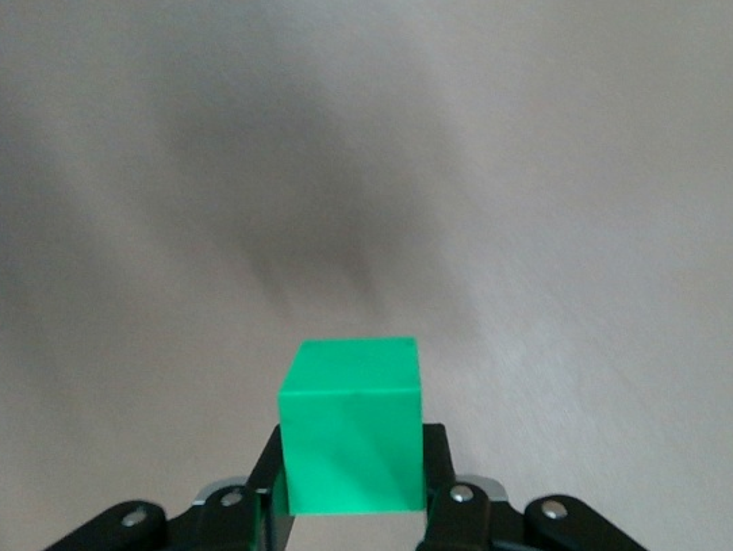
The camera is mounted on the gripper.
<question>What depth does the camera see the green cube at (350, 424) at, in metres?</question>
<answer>It's 0.128 metres away.</answer>
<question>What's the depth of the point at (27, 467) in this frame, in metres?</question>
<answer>Roughly 0.279 metres from the viewpoint.</answer>
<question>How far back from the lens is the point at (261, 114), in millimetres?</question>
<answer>Around 246 millimetres.</answer>
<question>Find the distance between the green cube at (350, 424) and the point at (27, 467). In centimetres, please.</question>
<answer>Best guess: 23.6 centimetres.</answer>
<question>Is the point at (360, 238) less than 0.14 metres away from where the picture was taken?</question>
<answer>no</answer>
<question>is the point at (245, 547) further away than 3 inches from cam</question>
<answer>yes</answer>
